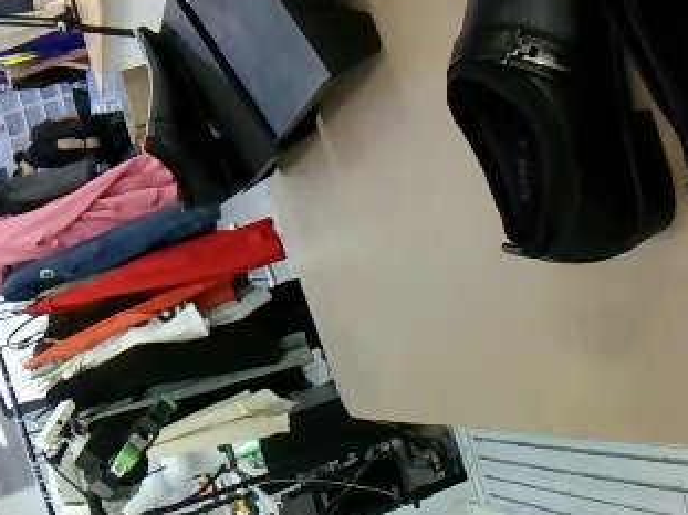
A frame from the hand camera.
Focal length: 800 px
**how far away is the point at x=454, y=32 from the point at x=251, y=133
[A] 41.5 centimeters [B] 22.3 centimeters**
A

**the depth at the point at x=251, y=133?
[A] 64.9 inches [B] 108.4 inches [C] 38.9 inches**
C

